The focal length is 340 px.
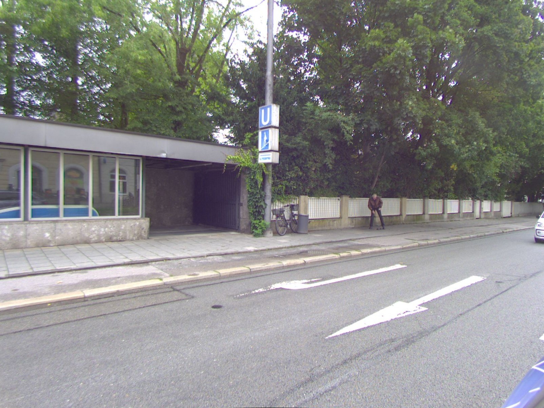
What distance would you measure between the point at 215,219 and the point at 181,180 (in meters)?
2.74

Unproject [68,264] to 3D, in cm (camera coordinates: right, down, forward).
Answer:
(-413, 117, 687)

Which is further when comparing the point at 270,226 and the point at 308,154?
the point at 308,154

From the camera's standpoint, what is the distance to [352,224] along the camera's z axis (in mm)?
16150

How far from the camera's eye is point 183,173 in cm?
1515

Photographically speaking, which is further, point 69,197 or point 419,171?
point 419,171

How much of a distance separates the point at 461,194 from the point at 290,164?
17.4 m

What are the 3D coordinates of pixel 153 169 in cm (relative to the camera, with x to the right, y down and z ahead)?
(-502, -142, 1425)

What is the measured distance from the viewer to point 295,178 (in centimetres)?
1355

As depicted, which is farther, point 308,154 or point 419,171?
point 419,171

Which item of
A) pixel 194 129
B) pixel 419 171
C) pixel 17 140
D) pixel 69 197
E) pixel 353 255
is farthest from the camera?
pixel 419 171

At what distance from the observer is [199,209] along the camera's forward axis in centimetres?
1483

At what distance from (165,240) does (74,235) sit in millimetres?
2391

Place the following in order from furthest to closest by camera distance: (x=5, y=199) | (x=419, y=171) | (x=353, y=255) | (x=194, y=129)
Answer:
(x=419, y=171)
(x=194, y=129)
(x=5, y=199)
(x=353, y=255)

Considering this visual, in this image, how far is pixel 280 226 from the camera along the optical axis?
515 inches

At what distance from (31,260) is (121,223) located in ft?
9.18

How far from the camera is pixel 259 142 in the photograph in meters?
11.8

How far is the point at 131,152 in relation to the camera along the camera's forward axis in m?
9.31

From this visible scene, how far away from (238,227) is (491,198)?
85.7 feet

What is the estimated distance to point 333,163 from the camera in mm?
14796

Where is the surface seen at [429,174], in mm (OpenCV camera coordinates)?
(9737, -1761, 20788)

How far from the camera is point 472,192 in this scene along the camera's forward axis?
30683 millimetres

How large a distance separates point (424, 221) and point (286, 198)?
11.6 m
